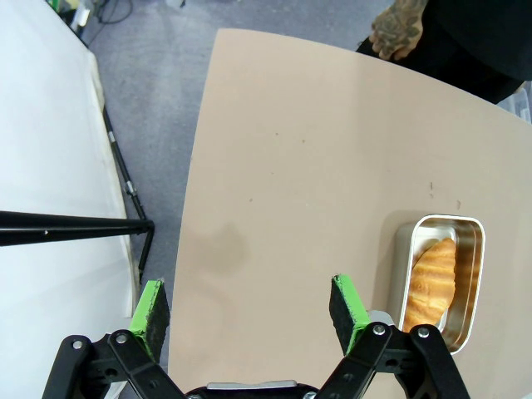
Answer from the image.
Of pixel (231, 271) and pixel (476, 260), pixel (231, 271) is lower.
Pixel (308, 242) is 0.0 centimeters above the table.
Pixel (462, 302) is 3.0 centimeters above the table.
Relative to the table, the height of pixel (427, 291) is 4.0 centimeters.
